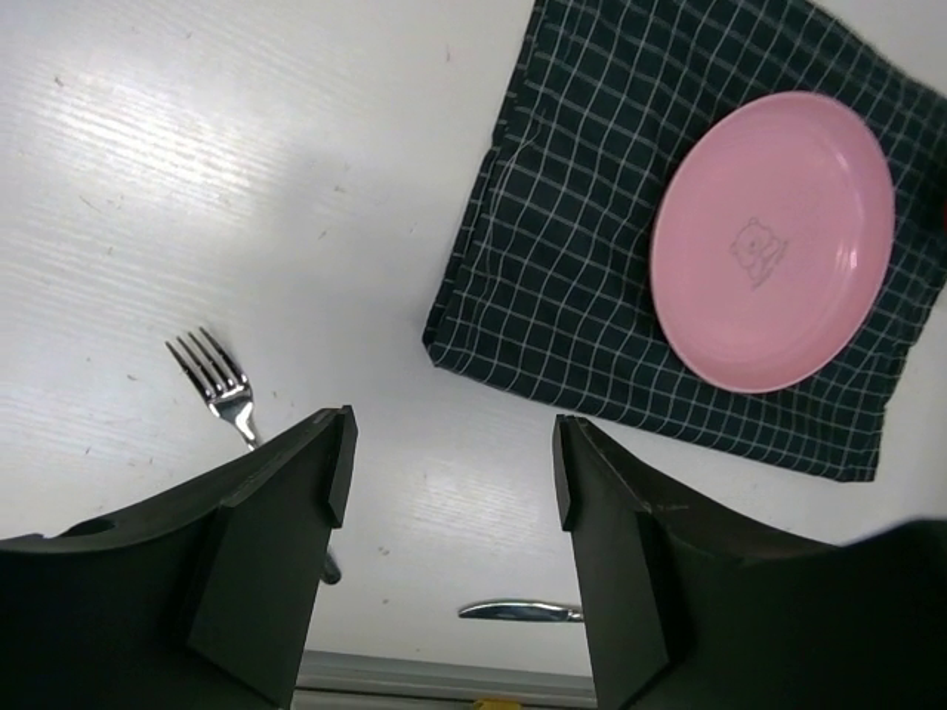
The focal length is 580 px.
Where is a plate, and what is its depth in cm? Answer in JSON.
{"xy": [774, 228], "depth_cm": 41.0}
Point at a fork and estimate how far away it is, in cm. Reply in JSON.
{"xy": [212, 370], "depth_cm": 32.7}
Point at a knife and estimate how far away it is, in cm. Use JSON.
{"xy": [500, 610], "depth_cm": 43.4}
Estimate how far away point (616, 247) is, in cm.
37.2
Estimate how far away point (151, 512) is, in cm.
8.4
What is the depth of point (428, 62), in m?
0.320
